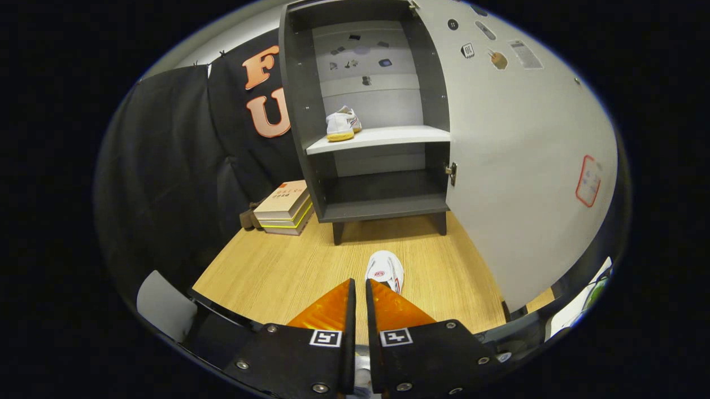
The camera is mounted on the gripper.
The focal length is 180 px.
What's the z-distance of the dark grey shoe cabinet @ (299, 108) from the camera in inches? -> approx. 13.7 in
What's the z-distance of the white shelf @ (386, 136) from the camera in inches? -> approx. 14.8 in
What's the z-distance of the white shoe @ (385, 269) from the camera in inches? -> approx. 13.1 in
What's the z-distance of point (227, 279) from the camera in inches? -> approx. 17.1 in
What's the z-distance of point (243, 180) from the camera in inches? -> approx. 36.9 in
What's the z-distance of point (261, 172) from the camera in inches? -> approx. 37.2 in
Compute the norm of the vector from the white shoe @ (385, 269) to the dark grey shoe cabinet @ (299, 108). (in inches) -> approx. 16.8 in
